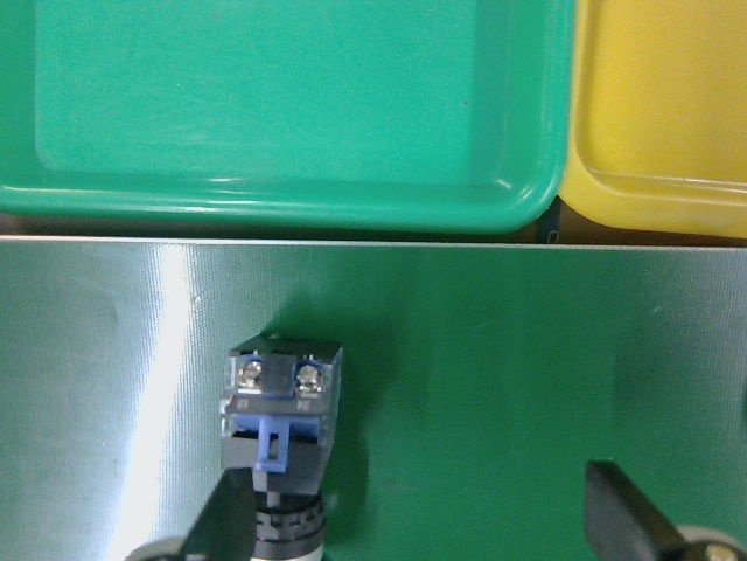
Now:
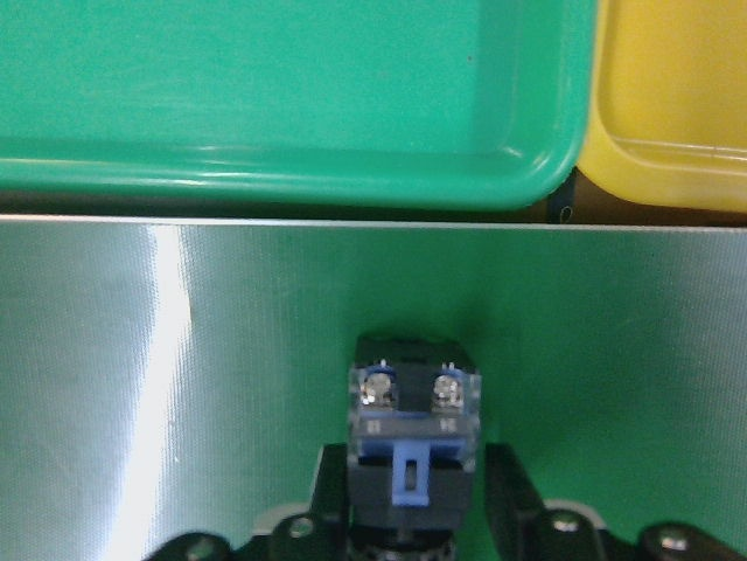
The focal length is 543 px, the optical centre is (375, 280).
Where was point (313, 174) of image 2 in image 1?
[330, 203]
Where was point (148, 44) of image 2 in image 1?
[188, 92]
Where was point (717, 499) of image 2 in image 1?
[683, 484]
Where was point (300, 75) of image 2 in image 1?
[318, 118]
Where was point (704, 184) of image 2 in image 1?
[670, 210]
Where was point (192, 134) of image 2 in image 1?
[223, 169]
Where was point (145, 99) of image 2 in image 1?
[184, 139]
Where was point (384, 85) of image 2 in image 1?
[391, 126]
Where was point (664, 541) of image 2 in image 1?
on the gripper
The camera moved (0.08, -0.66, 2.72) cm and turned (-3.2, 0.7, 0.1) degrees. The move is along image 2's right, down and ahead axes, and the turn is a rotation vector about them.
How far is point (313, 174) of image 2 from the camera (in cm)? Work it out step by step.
In image 1: (330, 203)
Lens distortion: small
Without the rotation = (330, 203) rotated by (3.2, -0.7, -0.1) degrees = (323, 172)
Shift in x = 323 - 313 = 10 px
Pixels from centre = 323 - 375 = -52 px
Depth = (focal length · move right - pixels from centre · move ahead) / shift = (543 · 0.08 - (-52) · 2.72) / 10 = (43.44 - (-141.44)) / 10 = 184.88 / 10 = 18.5 cm
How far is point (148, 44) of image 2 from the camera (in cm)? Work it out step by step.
In image 1: (188, 92)
Lens distortion: small
Without the rotation = (188, 92) rotated by (3.2, -0.7, -0.1) degrees = (176, 57)
Shift in x = 176 - 148 = 28 px
Pixels from centre = 176 - 375 = -199 px
Depth = (focal length · move right - pixels from centre · move ahead) / shift = (543 · 0.08 - (-199) · 2.72) / 28 = (43.44 - (-541.28)) / 28 = 584.72 / 28 = 20.9 cm
